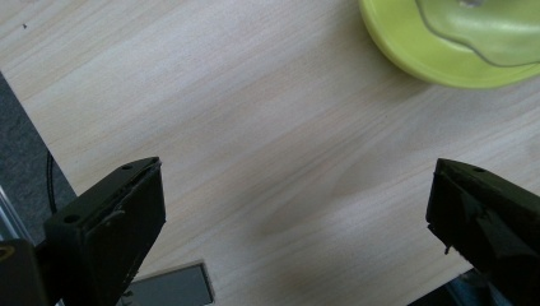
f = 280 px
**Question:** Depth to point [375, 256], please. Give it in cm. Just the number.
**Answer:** 13.9

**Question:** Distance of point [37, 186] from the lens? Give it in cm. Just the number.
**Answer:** 78.9

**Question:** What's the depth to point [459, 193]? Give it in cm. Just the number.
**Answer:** 7.7

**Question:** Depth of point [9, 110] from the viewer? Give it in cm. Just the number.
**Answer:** 77.8

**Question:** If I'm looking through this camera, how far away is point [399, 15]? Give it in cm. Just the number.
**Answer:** 10.2

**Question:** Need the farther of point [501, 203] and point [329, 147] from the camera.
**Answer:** point [329, 147]

